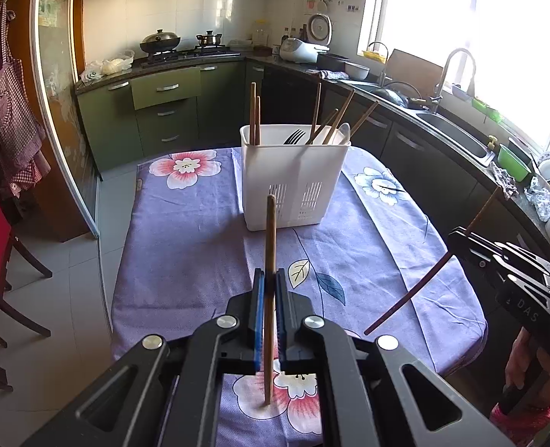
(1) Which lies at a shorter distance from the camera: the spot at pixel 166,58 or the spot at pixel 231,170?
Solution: The spot at pixel 231,170.
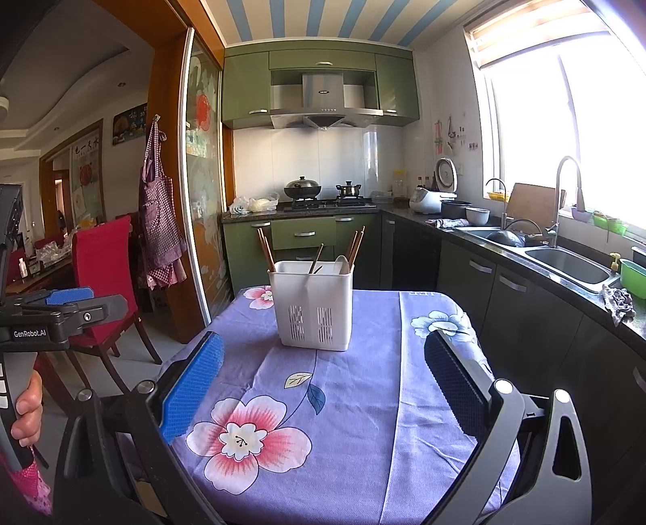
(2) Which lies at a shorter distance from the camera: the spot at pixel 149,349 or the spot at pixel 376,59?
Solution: The spot at pixel 149,349.
